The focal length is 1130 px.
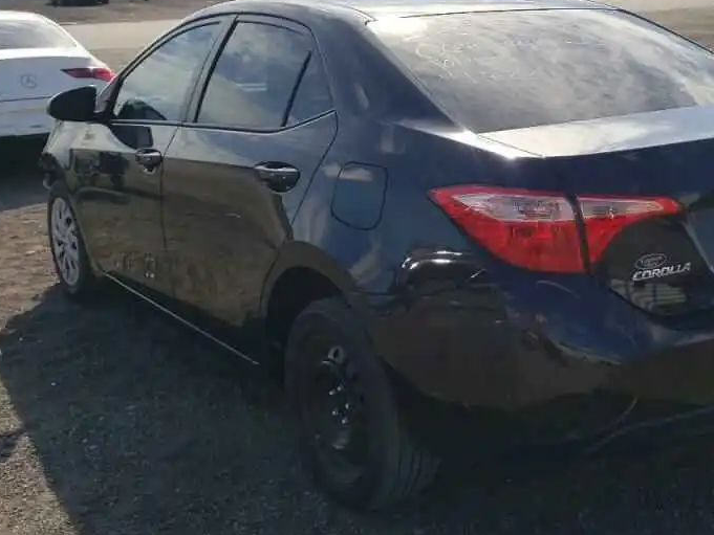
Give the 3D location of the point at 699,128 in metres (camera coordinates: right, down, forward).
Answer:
(1.03, -0.42, 3.30)

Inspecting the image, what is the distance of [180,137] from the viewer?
15.3 feet

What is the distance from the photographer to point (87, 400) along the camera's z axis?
5.11 m

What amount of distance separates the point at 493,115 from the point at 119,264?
2.63 metres

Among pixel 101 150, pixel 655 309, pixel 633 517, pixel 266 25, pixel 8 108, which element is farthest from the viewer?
pixel 8 108

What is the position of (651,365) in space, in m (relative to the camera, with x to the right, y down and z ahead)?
(0.80, 0.27, 2.99)

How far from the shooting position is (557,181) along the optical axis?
301 centimetres

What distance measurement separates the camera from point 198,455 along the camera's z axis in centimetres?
445

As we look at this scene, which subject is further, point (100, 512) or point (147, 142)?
point (147, 142)

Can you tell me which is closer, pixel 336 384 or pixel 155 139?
pixel 336 384

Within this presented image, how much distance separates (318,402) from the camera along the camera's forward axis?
3.88 metres

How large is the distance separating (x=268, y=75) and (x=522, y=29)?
0.96 m

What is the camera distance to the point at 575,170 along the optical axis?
9.93ft

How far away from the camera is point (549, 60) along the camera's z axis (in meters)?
3.88

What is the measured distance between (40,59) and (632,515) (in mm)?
7501

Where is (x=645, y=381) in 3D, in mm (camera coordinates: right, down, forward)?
(781, 311, 2998)

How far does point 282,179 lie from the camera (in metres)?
3.87

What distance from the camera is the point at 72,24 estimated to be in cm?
4025

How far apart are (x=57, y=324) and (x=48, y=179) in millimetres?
836

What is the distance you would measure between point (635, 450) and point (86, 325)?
3.77m

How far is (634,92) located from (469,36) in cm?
64

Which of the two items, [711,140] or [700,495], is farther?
[700,495]

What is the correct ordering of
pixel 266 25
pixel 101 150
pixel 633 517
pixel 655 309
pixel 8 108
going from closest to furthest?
pixel 655 309
pixel 633 517
pixel 266 25
pixel 101 150
pixel 8 108
